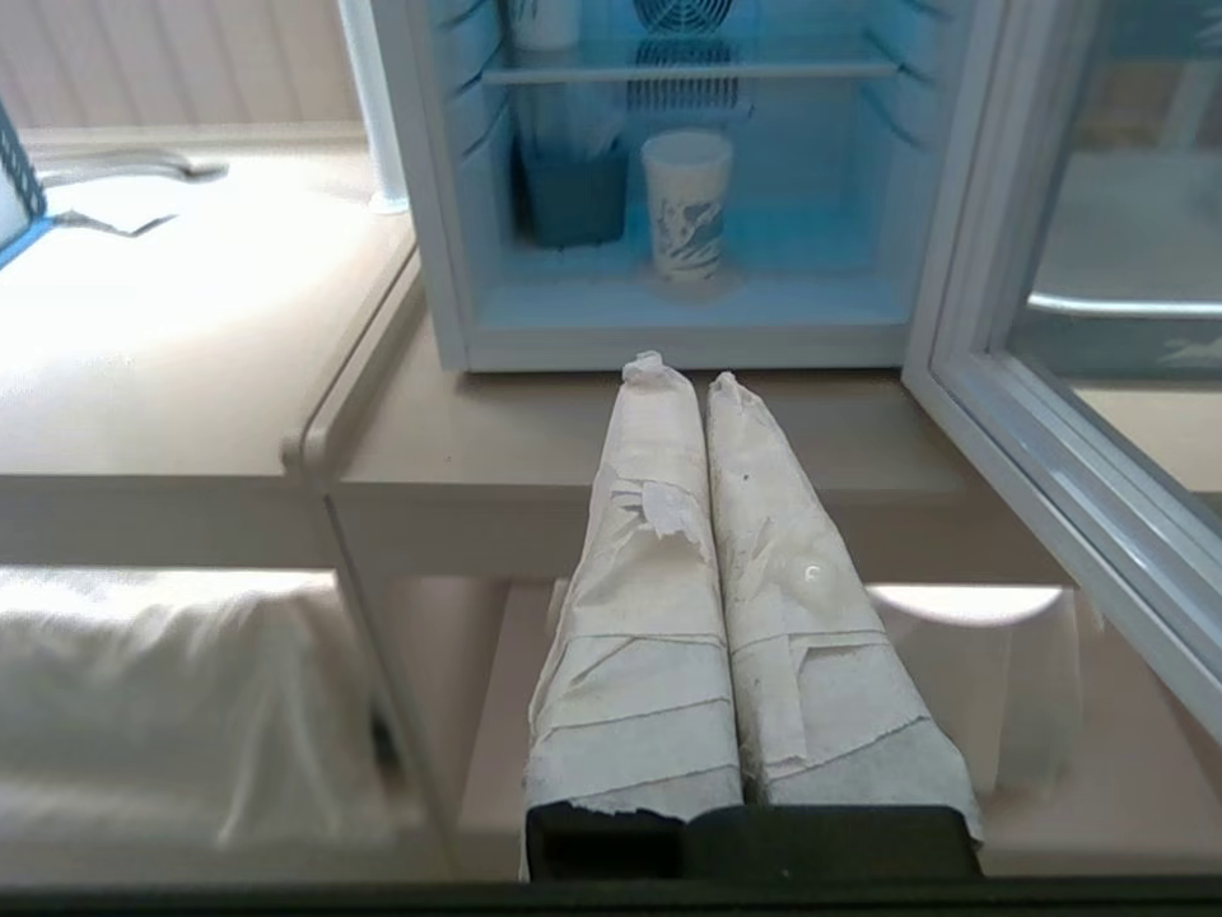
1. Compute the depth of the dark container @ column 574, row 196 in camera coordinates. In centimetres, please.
67.4 centimetres
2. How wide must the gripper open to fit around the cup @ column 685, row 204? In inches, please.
2.2 inches
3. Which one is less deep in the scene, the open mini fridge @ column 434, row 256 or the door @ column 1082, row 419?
The door
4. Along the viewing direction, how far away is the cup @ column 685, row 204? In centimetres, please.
60.5 centimetres
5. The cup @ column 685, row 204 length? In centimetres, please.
11.0 centimetres
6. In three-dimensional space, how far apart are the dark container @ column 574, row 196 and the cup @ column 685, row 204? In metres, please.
0.113 metres
